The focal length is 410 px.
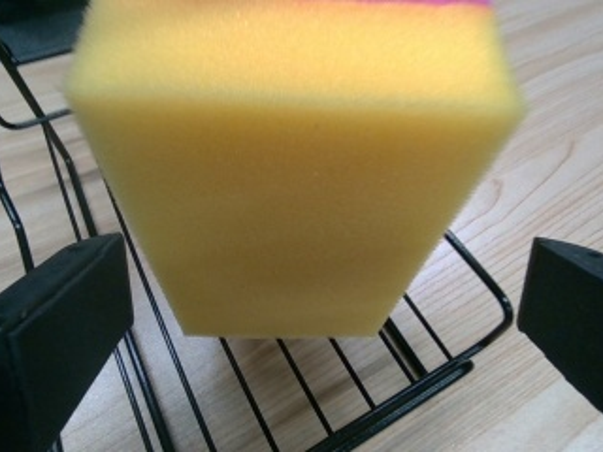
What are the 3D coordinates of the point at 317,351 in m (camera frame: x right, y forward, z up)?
(0.007, 0.182, -0.056)

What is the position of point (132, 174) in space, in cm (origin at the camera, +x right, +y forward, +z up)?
(-2.8, 6.7, 0.9)

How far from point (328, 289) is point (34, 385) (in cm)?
6.8

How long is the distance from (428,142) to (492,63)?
0.01m

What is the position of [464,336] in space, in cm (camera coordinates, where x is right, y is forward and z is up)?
(7.5, 19.1, -5.1)

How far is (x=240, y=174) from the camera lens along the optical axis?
0.222 feet

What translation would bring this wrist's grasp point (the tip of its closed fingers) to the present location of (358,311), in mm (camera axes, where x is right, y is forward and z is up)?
(13, 10, -18)

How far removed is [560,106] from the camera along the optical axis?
10.95 inches

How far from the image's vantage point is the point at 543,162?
25.0cm

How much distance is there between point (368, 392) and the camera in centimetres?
17.5

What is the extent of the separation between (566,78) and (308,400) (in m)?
0.28

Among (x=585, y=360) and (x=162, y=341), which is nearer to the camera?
(x=585, y=360)

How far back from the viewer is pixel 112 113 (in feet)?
0.18

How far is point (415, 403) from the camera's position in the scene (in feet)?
0.43

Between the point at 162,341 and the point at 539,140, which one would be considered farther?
the point at 539,140

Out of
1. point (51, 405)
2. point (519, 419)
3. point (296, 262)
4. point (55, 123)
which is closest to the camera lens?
point (51, 405)

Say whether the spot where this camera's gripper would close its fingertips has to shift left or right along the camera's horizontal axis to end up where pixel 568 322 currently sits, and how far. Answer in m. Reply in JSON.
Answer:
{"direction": "right", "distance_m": 0.047}

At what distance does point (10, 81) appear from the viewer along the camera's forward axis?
10.13 inches

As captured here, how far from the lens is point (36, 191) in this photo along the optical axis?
21.5 cm

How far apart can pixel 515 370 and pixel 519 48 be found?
0.24 metres

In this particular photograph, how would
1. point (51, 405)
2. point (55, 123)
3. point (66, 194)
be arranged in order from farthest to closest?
point (55, 123), point (66, 194), point (51, 405)

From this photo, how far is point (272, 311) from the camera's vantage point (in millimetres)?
122

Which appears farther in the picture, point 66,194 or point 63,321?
point 66,194

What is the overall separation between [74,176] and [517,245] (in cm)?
23.9

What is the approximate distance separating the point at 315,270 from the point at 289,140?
1.74 inches

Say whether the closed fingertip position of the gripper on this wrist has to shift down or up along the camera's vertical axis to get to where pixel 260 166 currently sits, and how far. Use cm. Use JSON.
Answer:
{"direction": "up", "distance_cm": 1.7}

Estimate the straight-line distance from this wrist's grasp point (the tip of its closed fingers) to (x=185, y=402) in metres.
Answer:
0.10
